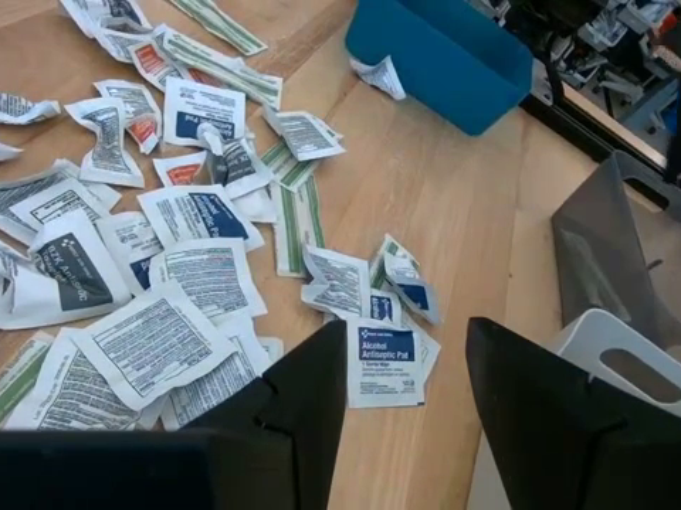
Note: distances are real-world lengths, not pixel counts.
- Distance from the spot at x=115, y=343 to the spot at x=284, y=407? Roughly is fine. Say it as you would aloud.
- Seventeen centimetres.
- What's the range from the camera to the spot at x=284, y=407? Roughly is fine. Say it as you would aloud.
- Six centimetres.
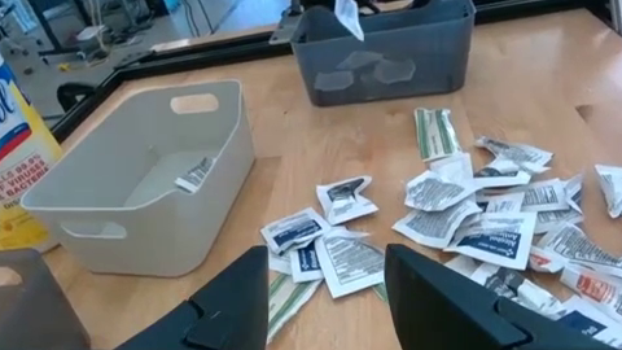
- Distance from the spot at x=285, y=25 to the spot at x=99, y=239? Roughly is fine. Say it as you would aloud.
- Fifty-two centimetres.
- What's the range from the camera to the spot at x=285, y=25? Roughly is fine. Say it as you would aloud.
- Seventy-one centimetres.
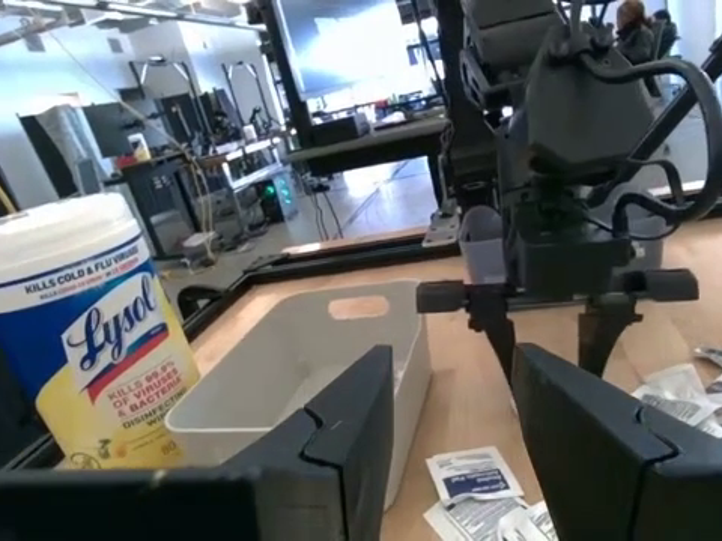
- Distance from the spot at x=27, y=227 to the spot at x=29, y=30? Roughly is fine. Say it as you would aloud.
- Five hundred fifty-four centimetres.
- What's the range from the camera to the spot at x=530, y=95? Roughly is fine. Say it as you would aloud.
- Twenty-four centimetres.
